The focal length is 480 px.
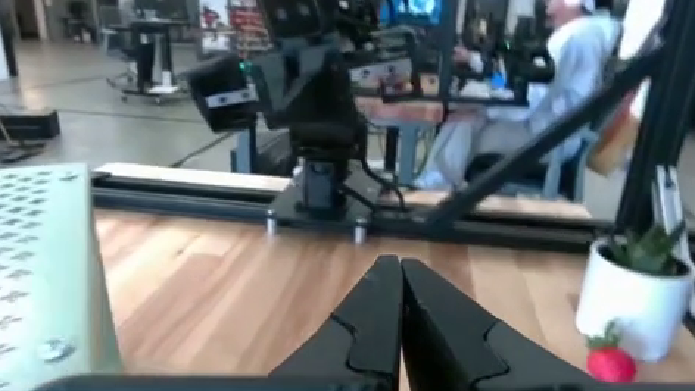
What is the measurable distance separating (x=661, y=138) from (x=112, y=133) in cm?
453.5

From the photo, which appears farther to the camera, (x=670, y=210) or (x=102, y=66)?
(x=102, y=66)

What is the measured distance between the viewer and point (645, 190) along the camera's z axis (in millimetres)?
503

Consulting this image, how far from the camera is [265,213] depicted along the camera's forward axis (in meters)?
0.60

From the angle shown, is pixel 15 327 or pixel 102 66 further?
pixel 102 66

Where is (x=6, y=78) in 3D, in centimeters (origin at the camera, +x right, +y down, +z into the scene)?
(-285.6, -98.0, 400.4)

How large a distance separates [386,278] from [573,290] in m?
0.46

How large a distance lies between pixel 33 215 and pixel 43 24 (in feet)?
17.62

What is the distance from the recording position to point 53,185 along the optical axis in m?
0.27

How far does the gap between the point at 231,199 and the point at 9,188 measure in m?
0.40

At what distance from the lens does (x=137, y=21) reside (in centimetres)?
437.4

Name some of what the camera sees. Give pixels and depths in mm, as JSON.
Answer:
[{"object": "table", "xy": [218, 288], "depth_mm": 463}]

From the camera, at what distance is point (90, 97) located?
15.459 ft

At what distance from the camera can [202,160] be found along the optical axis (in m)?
3.74

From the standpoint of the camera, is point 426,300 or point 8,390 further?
point 8,390

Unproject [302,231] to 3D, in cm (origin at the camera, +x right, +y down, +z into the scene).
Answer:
(-5.6, 4.5, 59.7)

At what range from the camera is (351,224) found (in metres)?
0.57

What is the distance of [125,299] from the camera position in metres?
0.44
